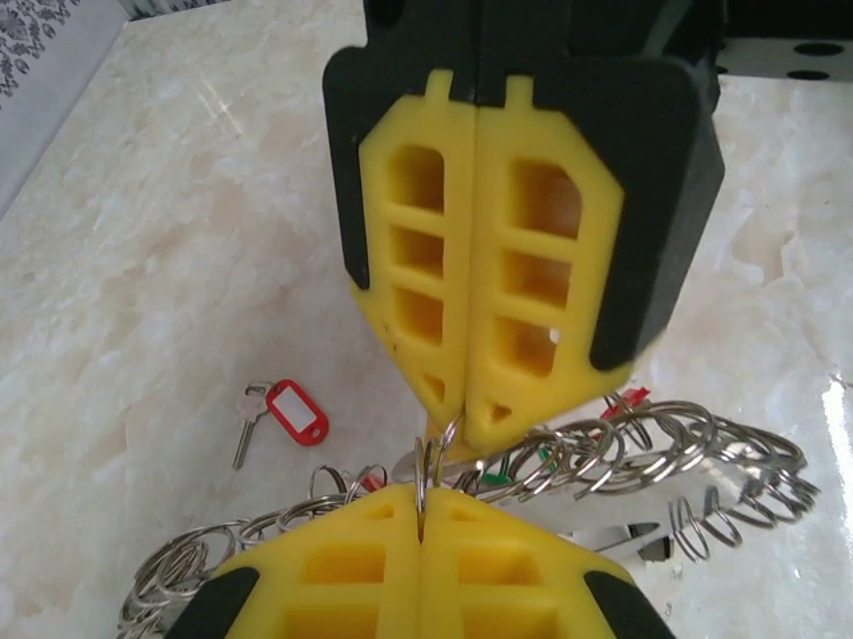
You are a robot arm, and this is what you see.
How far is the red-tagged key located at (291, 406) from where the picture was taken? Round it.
31 centimeters.

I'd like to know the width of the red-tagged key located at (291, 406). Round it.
2 centimeters.

